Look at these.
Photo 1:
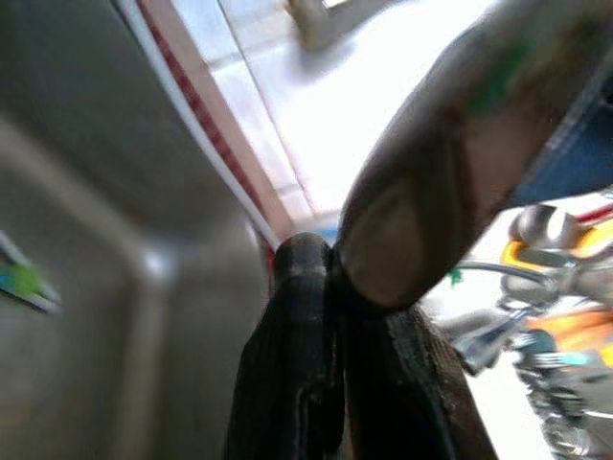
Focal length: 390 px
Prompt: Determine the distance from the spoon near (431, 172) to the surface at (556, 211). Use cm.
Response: From the spoon near (431, 172) to the surface at (556, 211) it is 56.1 centimeters.

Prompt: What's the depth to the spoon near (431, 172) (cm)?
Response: The estimated depth of the spoon near (431, 172) from the camera is 7.1 centimeters.

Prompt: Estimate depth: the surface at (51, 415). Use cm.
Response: In this image, the depth of the surface at (51, 415) is roughly 28.2 centimeters.

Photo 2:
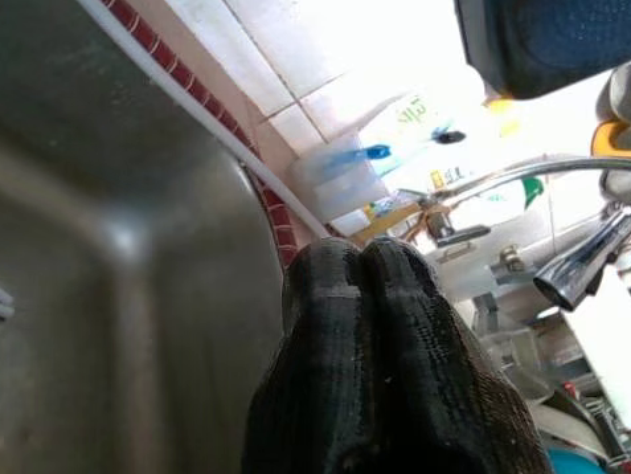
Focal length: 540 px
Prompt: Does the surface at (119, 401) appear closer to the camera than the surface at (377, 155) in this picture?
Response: yes

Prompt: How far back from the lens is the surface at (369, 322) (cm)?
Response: The camera sees the surface at (369, 322) at a depth of 7.3 centimeters.

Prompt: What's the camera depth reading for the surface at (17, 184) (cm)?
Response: The surface at (17, 184) sits 36.8 centimeters from the camera.

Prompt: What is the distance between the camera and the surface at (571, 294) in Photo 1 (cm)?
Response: The camera's distance to the surface at (571, 294) in Photo 1 comes out to 60.9 centimeters.

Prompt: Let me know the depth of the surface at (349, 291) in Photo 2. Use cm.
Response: As far as I can tell, the surface at (349, 291) in Photo 2 is 7.9 centimeters from the camera.

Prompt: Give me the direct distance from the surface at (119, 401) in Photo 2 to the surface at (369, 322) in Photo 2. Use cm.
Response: The surface at (119, 401) in Photo 2 and the surface at (369, 322) in Photo 2 are 35.8 centimeters apart.

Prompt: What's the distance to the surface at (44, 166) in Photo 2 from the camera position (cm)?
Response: From the lens, the surface at (44, 166) in Photo 2 is about 37.7 centimeters away.

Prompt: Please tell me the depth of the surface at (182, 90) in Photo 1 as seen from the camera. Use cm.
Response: Looking through the camera, the surface at (182, 90) in Photo 1 is about 29.1 centimeters away.

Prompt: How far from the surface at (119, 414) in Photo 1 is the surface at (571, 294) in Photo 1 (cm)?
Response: The real-world distance between the surface at (571, 294) in Photo 1 and the surface at (119, 414) in Photo 1 is approximately 64.8 centimeters.

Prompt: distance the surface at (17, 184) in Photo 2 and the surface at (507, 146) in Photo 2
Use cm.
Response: The distance from the surface at (17, 184) in Photo 2 to the surface at (507, 146) in Photo 2 is 50.4 centimeters.

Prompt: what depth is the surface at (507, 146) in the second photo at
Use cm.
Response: The picture puts the surface at (507, 146) in the second photo at a depth of 62.1 centimeters.

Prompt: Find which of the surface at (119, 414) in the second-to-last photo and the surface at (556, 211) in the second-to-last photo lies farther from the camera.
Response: Between the surface at (119, 414) in the second-to-last photo and the surface at (556, 211) in the second-to-last photo, the one lying at greater depth is the surface at (556, 211) in the second-to-last photo.

